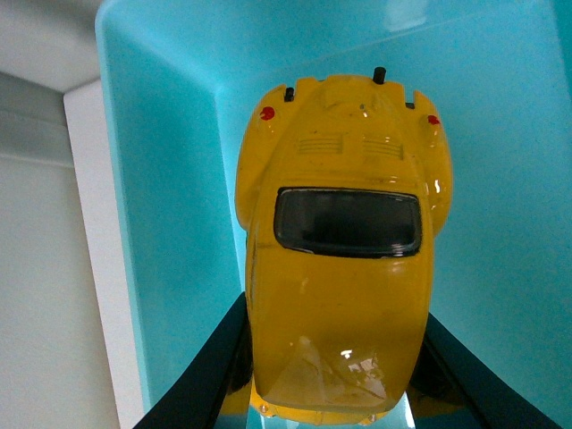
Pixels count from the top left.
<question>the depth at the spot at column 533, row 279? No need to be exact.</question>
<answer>8 inches, roughly.</answer>
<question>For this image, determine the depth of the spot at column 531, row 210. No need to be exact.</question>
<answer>The spot at column 531, row 210 sits about 8 inches away.</answer>
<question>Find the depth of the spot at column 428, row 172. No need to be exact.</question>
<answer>3 inches, roughly.</answer>
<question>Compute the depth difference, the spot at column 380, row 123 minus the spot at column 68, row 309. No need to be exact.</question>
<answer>Approximately -9 inches.</answer>
